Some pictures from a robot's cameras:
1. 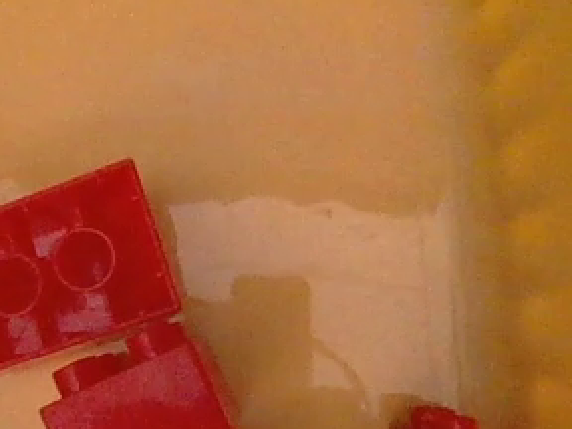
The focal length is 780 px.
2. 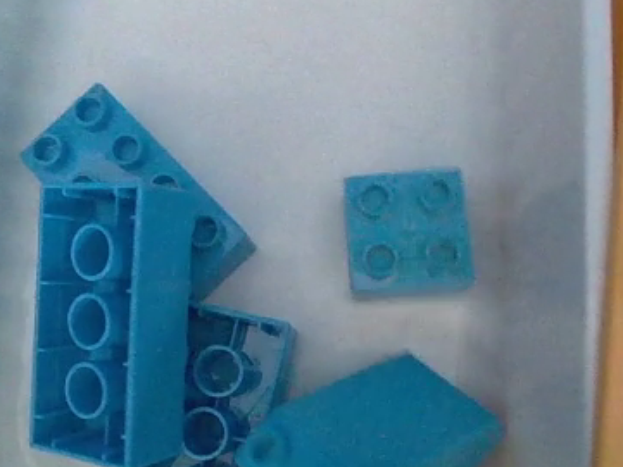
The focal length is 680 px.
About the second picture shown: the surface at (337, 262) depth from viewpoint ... 0.20 m
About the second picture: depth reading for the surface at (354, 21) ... 0.22 m
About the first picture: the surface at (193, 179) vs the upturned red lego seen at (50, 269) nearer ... the upturned red lego seen at (50, 269)
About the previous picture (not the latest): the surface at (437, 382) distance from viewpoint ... 0.17 m
